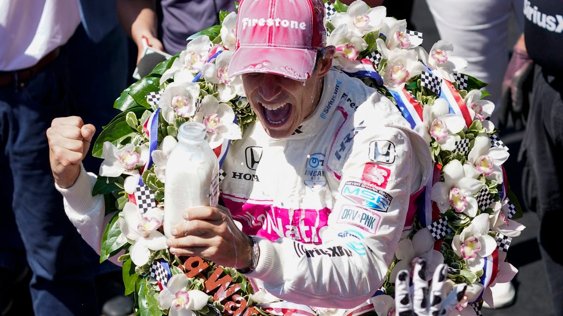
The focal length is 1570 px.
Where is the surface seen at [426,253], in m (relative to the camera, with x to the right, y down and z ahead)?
(0.54, 0.36, 5.88)

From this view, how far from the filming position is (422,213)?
5.95 m

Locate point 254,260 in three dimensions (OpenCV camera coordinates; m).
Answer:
(-0.08, 0.30, 4.65)

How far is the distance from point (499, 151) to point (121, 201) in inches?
59.4

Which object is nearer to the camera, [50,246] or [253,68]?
[253,68]

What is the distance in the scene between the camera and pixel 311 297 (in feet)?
15.6

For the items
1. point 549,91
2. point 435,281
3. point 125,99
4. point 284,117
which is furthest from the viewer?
point 549,91

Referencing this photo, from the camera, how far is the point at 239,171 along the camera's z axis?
5.85 m

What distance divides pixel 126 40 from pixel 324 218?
532 cm

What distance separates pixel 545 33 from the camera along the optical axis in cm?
759

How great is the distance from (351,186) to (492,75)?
405cm

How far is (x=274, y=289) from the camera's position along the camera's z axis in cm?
471

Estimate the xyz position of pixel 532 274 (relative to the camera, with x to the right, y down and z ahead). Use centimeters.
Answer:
(153, 71, 958)

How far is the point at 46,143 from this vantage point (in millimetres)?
8172

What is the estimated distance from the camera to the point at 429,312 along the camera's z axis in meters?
4.37

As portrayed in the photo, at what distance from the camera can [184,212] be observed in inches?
179

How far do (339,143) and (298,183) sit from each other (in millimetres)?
252

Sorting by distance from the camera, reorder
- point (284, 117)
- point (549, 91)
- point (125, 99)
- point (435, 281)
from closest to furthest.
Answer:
point (435, 281)
point (284, 117)
point (125, 99)
point (549, 91)

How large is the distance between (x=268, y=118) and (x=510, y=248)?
5010 millimetres

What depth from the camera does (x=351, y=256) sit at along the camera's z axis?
15.7 ft

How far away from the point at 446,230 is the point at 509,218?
0.63 m

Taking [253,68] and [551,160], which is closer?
[253,68]

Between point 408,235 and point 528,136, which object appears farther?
point 528,136
